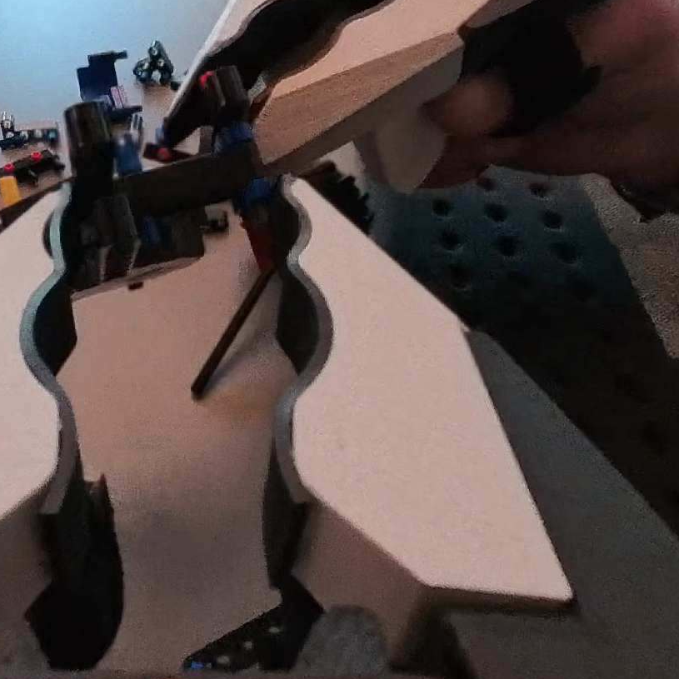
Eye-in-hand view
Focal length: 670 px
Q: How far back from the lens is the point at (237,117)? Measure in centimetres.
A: 14.2 centimetres
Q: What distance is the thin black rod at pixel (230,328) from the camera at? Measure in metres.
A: 0.263 metres
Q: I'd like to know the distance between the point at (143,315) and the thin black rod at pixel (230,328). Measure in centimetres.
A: 4.1 centimetres
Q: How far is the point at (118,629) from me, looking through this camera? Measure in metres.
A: 0.199 metres
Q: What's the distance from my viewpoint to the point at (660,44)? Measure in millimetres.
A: 219 millimetres
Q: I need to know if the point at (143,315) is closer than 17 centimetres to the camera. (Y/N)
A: N
